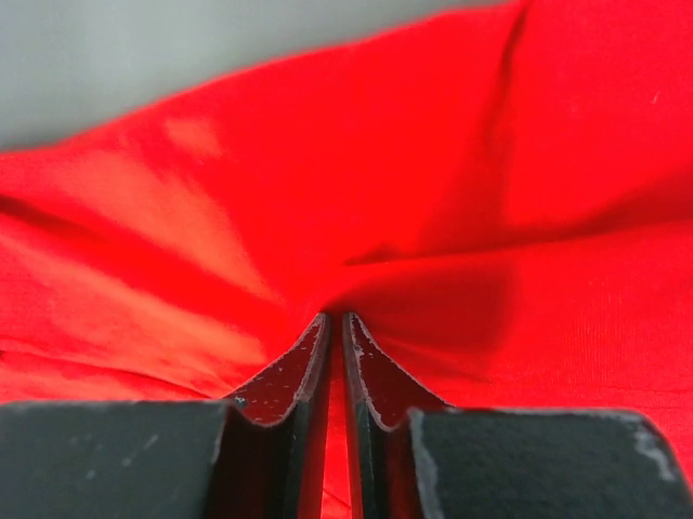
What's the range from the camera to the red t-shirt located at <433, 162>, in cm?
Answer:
12.0
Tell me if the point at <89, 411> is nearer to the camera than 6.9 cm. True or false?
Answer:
True
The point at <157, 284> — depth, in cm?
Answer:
16.9
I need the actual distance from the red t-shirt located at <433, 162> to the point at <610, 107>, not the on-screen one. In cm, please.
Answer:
4.4
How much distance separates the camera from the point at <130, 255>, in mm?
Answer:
169
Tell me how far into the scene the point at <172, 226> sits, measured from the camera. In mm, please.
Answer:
160
